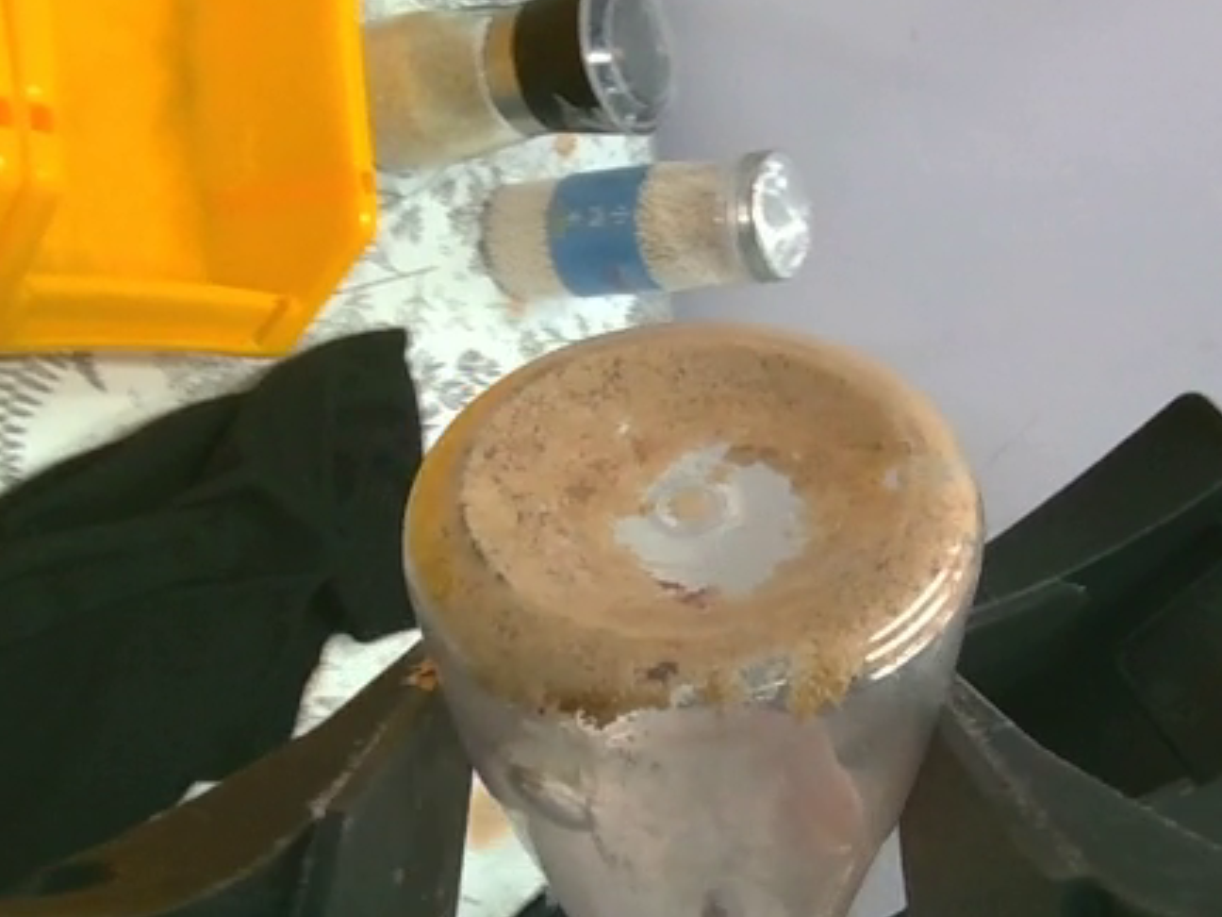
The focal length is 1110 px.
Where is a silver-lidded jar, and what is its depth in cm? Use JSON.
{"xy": [663, 227], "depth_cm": 49.6}
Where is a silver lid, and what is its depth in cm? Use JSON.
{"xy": [767, 185], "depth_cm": 48.1}
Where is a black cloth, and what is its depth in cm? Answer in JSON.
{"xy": [97, 641], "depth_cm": 35.8}
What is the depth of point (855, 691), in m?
0.10
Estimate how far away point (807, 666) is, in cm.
9.7
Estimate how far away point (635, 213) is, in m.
0.50
